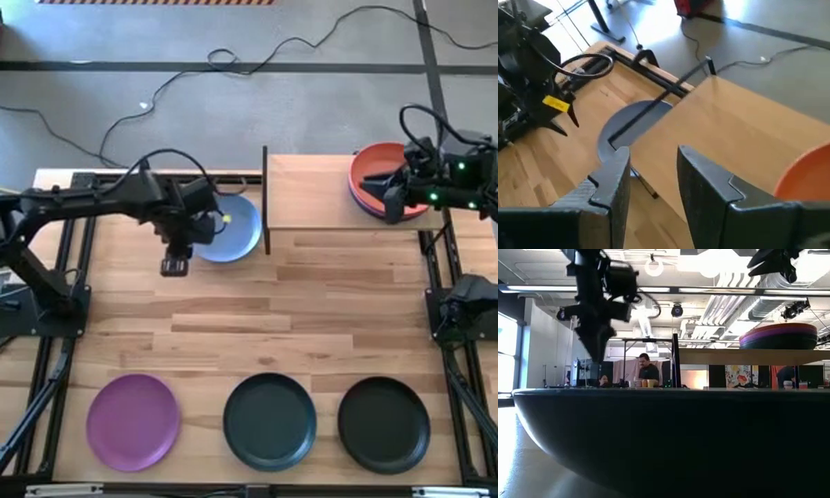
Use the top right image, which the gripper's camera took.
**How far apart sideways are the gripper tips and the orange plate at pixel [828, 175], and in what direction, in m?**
0.159m to the right

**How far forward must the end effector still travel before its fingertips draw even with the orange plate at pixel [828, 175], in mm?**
80mm

